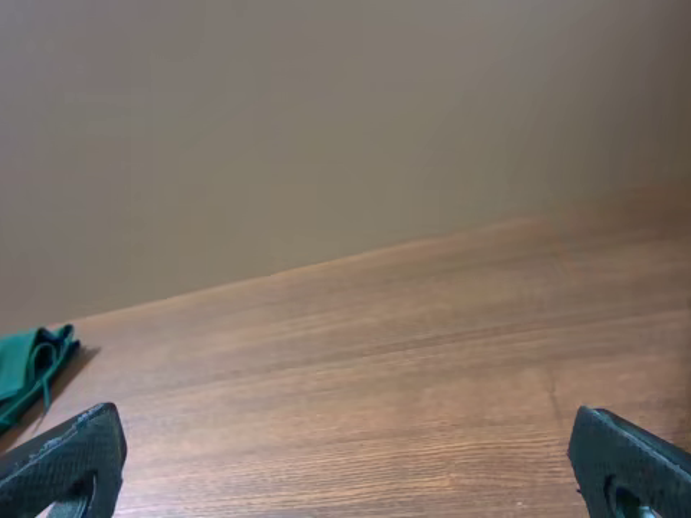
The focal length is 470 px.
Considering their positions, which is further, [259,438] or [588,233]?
[588,233]

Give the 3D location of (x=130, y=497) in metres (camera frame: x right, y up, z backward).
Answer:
(-0.167, -0.186, -0.366)

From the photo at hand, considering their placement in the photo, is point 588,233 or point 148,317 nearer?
point 588,233

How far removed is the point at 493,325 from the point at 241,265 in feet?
1.274

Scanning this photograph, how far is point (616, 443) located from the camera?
80 mm

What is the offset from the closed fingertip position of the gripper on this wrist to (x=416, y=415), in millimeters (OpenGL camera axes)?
(51, -82, -253)

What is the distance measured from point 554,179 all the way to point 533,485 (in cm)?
40.6

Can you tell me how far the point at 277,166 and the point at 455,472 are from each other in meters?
0.429

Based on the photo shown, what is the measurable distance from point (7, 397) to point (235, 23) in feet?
1.628

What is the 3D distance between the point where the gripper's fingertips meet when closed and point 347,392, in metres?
0.311

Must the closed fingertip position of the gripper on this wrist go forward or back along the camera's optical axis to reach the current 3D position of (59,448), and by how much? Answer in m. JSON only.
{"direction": "back", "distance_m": 0.021}

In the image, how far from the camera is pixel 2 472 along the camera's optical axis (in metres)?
0.064

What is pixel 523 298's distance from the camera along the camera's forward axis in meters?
0.435

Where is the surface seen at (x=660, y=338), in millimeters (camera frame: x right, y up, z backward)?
(233, -59, -337)

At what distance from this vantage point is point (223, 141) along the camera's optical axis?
59.3 centimetres

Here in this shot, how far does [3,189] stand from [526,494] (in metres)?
0.743

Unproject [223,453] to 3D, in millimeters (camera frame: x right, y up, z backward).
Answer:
(-97, -156, -376)

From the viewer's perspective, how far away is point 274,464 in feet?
1.146

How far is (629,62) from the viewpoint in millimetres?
500

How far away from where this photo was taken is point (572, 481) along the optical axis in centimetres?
26.5

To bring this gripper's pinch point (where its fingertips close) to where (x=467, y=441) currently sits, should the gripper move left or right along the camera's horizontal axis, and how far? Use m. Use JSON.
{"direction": "right", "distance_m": 0.080}

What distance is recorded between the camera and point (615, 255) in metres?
0.449

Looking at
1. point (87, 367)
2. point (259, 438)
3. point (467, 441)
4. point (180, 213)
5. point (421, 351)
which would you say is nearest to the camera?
point (467, 441)

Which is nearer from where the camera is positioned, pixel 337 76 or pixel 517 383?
pixel 517 383

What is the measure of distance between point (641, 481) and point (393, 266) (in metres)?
0.502

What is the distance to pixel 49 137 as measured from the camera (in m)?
0.618

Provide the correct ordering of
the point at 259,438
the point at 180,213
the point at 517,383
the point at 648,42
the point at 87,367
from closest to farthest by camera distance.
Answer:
the point at 517,383, the point at 259,438, the point at 648,42, the point at 87,367, the point at 180,213
